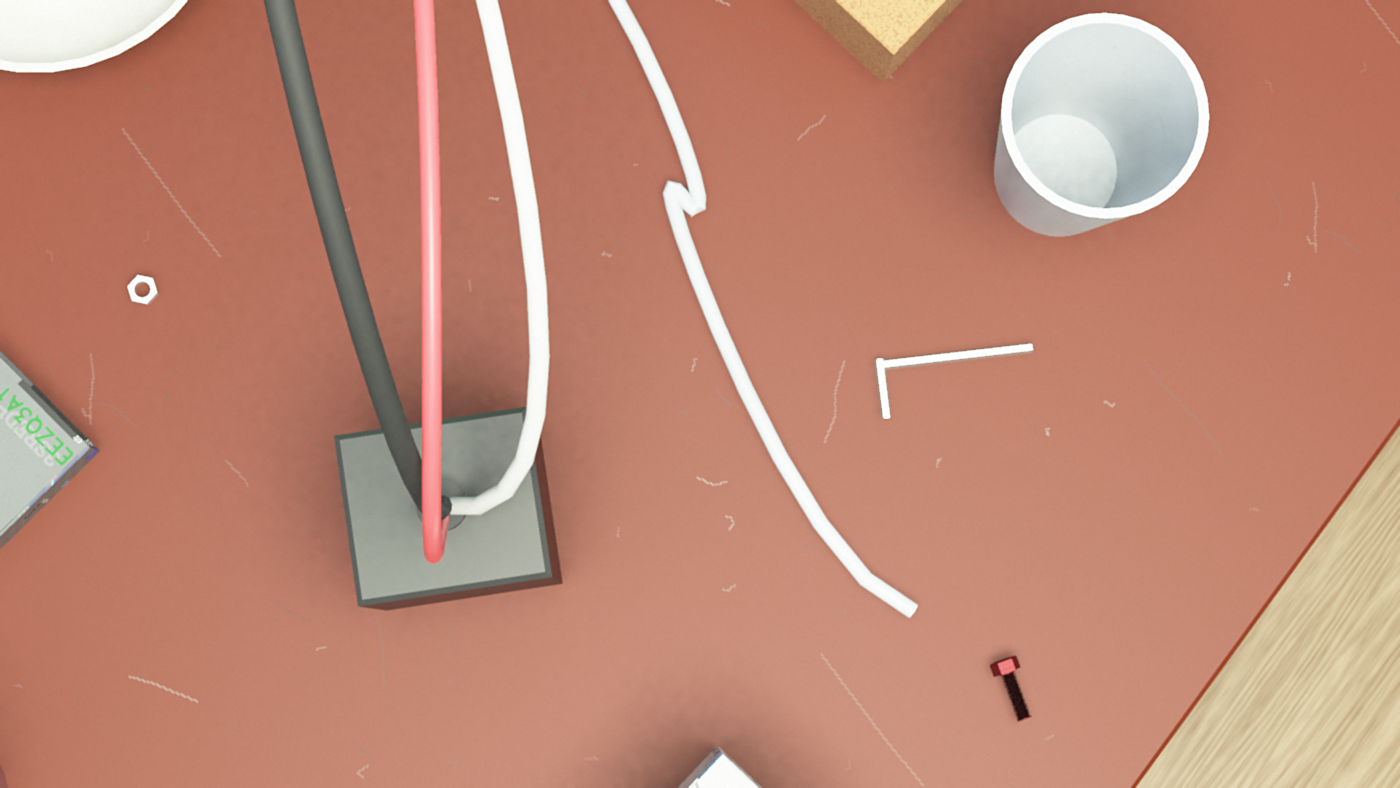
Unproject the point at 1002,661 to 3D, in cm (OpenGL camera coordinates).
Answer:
(11.2, -9.9, -104.5)

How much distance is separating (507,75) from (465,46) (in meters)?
0.257

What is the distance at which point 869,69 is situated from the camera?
3.513ft

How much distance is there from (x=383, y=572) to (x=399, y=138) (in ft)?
0.644

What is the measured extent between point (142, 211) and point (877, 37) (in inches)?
11.23

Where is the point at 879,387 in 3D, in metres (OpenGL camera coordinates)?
(0.068, 0.002, -1.059)

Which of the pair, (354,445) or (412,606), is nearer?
(354,445)

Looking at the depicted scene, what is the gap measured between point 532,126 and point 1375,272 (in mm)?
325

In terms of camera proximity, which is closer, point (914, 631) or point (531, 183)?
point (531, 183)

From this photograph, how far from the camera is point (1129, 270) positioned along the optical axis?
1.068 meters

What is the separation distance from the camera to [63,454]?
103.7 cm

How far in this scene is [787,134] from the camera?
42.17 inches

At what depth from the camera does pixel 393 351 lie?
3.483 ft

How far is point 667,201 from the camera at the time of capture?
106.3 centimetres

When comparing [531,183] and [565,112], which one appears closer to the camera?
[531,183]

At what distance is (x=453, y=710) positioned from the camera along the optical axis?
105.0 cm

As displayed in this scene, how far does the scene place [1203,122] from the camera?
957 mm

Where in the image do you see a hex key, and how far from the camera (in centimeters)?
(936, 359), 106.0 centimeters
